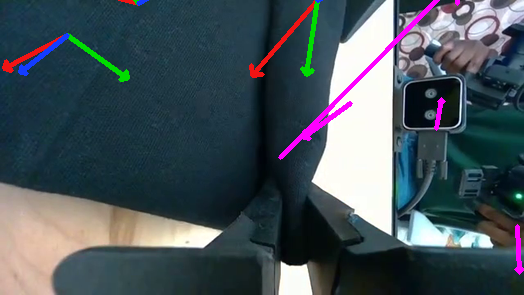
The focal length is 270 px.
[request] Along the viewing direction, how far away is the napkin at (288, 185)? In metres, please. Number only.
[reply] 0.095
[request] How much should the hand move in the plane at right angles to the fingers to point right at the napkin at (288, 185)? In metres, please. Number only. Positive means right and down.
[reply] -0.001, -0.011
